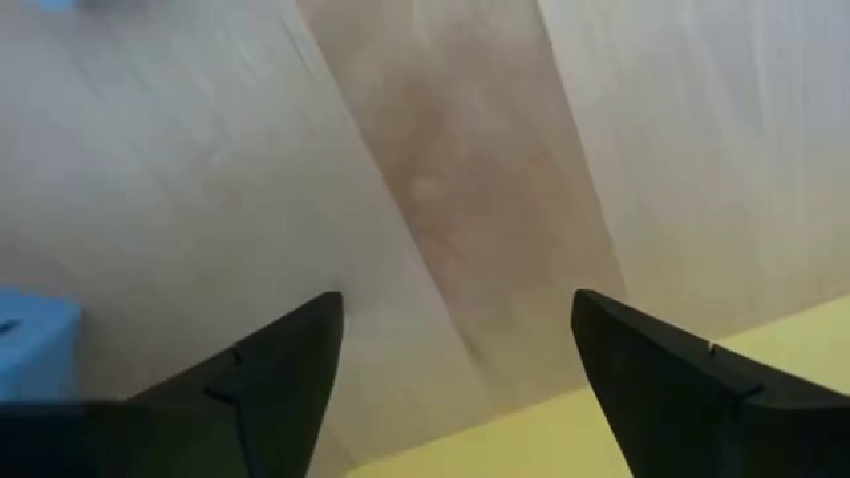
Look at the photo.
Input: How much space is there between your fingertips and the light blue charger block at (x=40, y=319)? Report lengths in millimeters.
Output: 98
